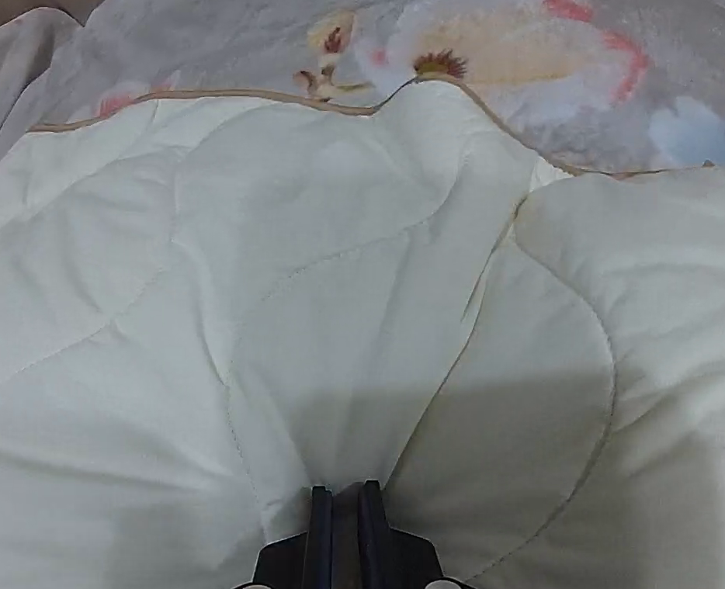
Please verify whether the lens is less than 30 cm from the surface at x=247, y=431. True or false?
True
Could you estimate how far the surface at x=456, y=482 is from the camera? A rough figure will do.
11 cm
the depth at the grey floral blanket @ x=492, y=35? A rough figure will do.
27 cm
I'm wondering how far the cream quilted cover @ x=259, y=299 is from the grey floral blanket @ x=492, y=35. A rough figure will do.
24 cm
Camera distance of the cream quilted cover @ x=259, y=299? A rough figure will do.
15 cm
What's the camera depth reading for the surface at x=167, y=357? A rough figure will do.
14 cm
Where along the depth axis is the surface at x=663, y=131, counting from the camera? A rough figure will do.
21 cm
